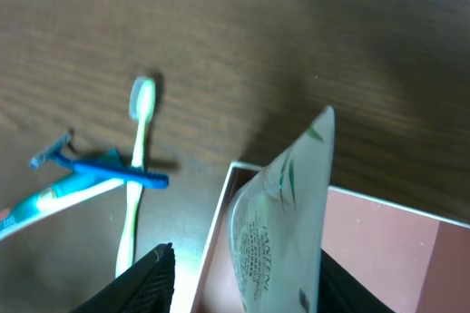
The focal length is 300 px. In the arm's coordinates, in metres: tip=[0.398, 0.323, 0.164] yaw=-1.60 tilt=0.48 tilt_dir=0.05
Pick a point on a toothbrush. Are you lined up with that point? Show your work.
Toothbrush: at (143, 92)
Spot straight below the gripper: (245, 210)
Offset right in the picture ≈ -0.088 m
Offset up in the picture ≈ 0.103 m
Picture right, in the arm's axes = (cos(yaw), sin(yaw)) = (cos(-1.60), sin(-1.60)) = (-0.029, -1.000)
Picture up, in the arm's axes = (-sin(yaw), cos(yaw)) = (1.000, -0.029)
Move = offset right · picture right + offset up · picture up = -0.088 · (-0.029, -1.000) + 0.103 · (1.000, -0.029) = (0.106, 0.085) m
Goal = tip + move = (0.398, 0.323) + (0.106, 0.085) = (0.504, 0.408) m
Length of the move = √(0.106² + 0.085²) = 0.136 m
Lined up (within 0.02 m)? 0.136 ≥ 0.02, so no
